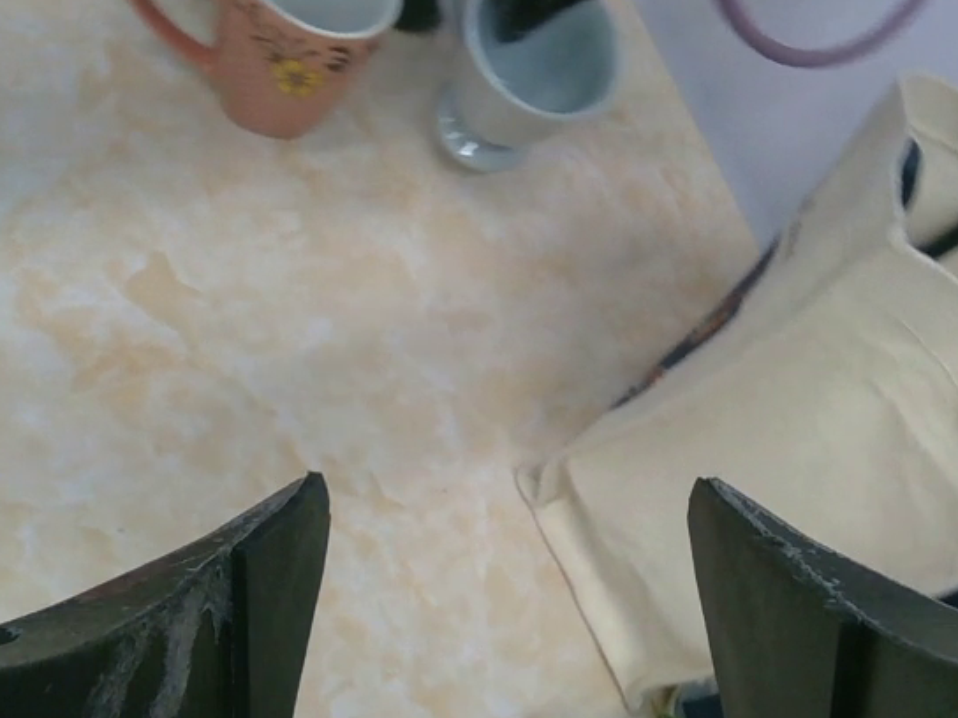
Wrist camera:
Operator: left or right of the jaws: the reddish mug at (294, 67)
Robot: Left
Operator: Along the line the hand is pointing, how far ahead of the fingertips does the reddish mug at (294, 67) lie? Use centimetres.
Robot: About 26.8 centimetres
